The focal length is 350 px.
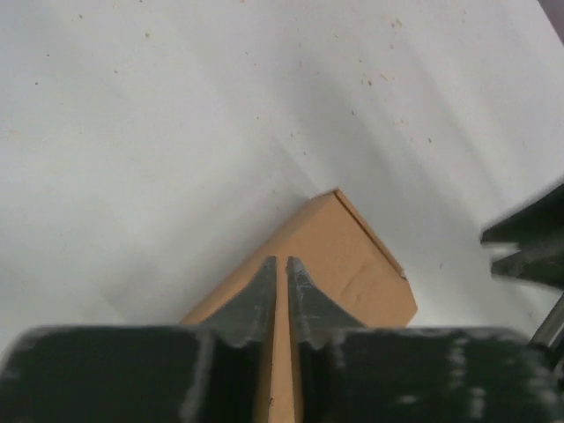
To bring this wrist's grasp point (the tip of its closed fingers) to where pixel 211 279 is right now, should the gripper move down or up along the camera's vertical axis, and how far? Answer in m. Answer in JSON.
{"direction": "down", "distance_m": 0.035}

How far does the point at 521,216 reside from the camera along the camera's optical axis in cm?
21.8

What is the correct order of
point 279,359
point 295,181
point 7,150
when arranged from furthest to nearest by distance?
point 295,181 > point 7,150 > point 279,359

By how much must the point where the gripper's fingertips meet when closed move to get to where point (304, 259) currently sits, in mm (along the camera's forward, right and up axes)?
(104, 16, -15)

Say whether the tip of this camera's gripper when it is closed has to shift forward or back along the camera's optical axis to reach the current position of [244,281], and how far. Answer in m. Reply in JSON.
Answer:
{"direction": "forward", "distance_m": 0.092}

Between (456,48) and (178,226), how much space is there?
1.219 ft

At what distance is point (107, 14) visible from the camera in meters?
0.270

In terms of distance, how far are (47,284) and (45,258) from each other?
18 millimetres

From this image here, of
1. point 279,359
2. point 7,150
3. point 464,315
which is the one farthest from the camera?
point 464,315

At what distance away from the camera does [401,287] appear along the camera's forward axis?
281 millimetres

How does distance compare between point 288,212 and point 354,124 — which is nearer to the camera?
point 288,212

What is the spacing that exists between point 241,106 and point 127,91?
92 mm

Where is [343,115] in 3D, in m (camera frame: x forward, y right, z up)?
(0.337, 0.057, 0.096)

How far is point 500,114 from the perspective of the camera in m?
0.413

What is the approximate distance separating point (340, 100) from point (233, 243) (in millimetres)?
175

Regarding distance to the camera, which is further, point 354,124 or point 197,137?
point 354,124

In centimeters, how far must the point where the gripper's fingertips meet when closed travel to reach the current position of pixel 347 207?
13.4

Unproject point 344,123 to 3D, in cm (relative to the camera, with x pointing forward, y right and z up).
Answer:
(33.6, 5.8, 8.9)

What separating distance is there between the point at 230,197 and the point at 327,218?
3.33 inches

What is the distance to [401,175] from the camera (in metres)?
0.354

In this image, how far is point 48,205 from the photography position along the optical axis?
244 millimetres

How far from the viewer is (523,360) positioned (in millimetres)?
33

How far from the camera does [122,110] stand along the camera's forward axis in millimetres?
268

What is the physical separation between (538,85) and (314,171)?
0.347m

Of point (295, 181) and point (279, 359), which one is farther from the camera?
point (295, 181)

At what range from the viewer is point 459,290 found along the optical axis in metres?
0.365

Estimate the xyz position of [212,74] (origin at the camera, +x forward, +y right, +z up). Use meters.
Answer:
(0.296, -0.062, 0.121)
